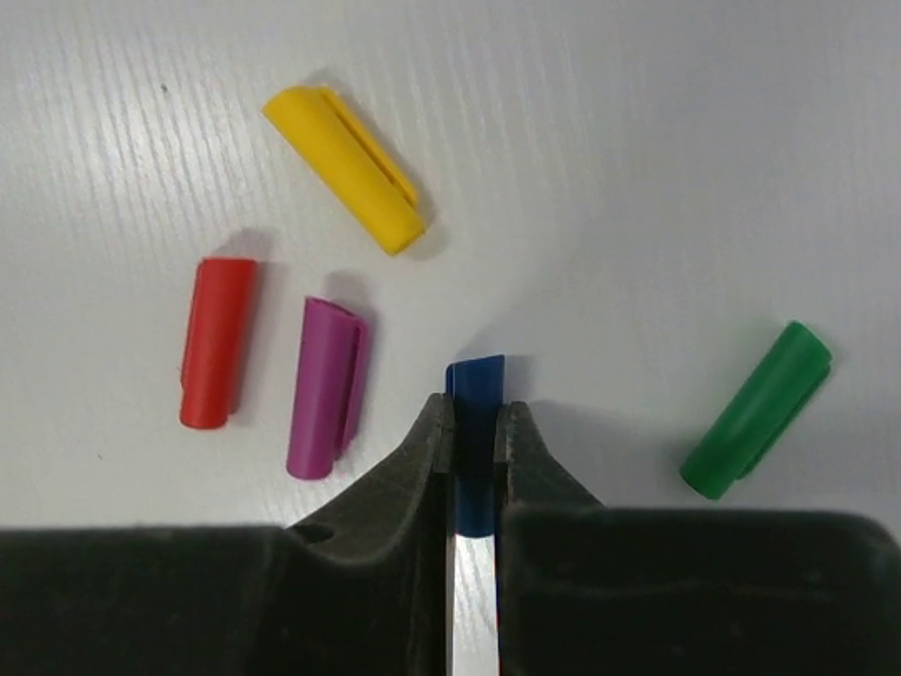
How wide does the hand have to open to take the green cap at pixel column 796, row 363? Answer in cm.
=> 1.3 cm
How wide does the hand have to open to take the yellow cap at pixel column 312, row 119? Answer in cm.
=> 1.4 cm
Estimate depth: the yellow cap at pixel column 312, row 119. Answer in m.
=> 0.138 m
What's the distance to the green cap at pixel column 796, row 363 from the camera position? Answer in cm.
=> 13.6 cm
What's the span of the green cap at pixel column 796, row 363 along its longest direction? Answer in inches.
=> 1.6 in
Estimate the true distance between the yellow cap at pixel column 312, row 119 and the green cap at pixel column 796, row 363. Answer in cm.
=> 11.4 cm
